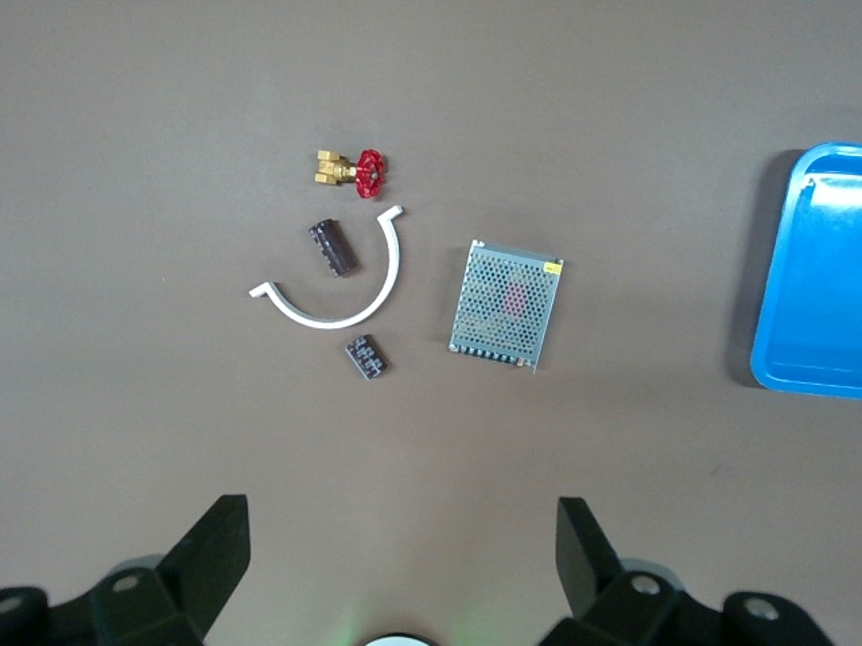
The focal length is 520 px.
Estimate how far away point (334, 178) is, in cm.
56.8
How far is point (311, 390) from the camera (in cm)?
63.9
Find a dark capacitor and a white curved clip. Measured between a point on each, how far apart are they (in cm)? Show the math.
Dark capacitor: pixel (327, 234), depth ≈ 57.8 cm
White curved clip: pixel (264, 290), depth ≈ 59.5 cm
Offset in the image plane ≈ 9.7 cm
Depth offset = 59.5 - 57.8 = 1.7 cm
Distance = sqrt(offset in the image plane^2 + depth offset^2) = sqrt(9.7^2 + 1.7^2) = 9.8 cm
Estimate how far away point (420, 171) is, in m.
0.581
